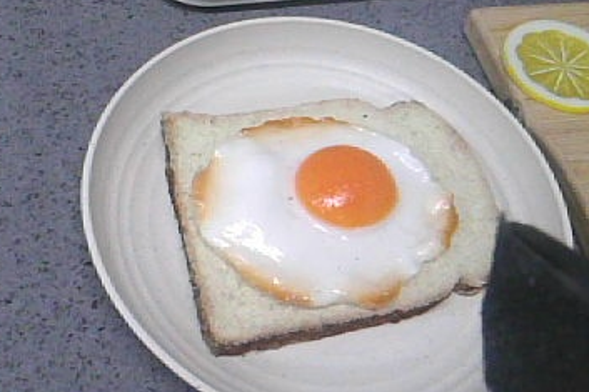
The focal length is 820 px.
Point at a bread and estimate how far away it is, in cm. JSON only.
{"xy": [242, 319], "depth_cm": 30.0}
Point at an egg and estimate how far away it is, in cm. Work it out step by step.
Location: (324, 211)
Edge pixels: (242, 130), (400, 288)
Size in pixels = sqrt((400 - 242)^2 + (288 - 130)^2) = 223 px
Real size: about 9.0 cm
Distance from the camera = focal length * real size / size in pixels = 820 * 9.0 / 223 = 33.1 cm
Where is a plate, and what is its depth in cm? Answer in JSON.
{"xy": [391, 381], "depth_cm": 30.6}
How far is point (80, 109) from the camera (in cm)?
37.9
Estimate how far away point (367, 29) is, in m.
0.393
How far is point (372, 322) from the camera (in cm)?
31.4
